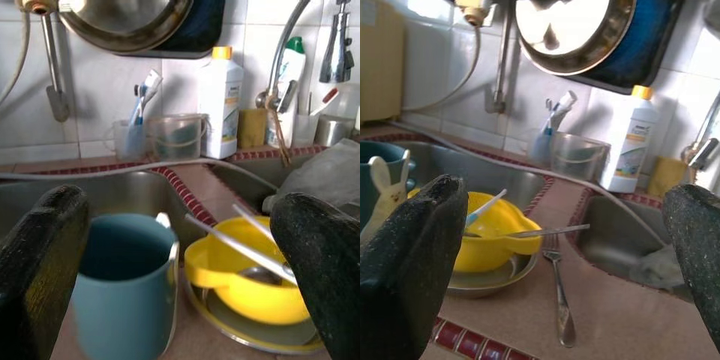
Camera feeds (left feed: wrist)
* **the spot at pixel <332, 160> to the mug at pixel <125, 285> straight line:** 24.9 inches.
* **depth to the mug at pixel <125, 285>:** 6.9 inches.
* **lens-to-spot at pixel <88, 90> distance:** 24.1 inches.
